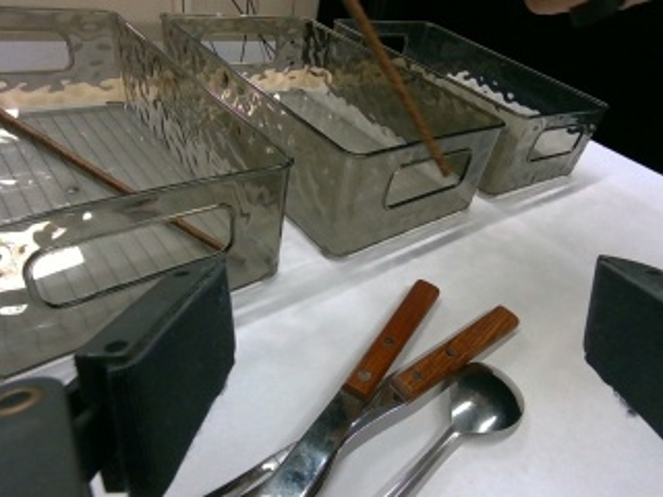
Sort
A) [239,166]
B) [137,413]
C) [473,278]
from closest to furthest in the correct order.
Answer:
[137,413], [239,166], [473,278]

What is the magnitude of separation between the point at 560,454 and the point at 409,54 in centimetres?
51.4

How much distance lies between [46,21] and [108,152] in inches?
4.25

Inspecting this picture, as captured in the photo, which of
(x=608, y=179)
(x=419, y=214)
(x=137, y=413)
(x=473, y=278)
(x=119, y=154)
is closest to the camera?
(x=137, y=413)

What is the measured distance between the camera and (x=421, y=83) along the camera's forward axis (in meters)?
0.377

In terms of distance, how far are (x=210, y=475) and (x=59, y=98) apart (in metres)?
0.342

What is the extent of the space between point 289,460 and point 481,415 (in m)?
0.095

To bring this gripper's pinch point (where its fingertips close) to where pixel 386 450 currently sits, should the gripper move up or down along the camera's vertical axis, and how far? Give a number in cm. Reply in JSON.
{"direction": "down", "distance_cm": 8.1}

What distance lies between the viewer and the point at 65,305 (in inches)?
7.67

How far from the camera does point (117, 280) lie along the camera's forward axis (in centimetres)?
25.0

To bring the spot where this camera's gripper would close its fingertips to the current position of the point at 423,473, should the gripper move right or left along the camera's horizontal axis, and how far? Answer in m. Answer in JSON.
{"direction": "right", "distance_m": 0.019}

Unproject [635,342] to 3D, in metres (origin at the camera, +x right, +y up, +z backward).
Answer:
(0.058, -0.018, -0.081)

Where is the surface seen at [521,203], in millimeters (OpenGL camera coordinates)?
(171, 40, -391)

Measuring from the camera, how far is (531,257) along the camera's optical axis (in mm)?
328

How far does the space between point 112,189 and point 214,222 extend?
0.073 metres

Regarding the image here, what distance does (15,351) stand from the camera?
0.632ft

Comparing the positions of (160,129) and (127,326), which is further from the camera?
(160,129)

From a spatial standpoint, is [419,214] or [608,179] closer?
[419,214]

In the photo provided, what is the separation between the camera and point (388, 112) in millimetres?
421

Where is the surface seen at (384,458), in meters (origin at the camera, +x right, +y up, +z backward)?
(0.023, -0.091, -0.192)

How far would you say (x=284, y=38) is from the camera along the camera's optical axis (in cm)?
46.9

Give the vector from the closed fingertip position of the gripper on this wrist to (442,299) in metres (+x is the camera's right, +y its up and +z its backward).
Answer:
(0.050, -0.024, -0.166)

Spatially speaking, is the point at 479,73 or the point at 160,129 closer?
the point at 160,129

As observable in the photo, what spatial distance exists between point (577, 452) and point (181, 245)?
0.242 metres

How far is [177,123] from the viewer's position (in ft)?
1.075

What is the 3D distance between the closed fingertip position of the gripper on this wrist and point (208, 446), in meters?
0.126

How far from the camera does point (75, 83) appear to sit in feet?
1.272
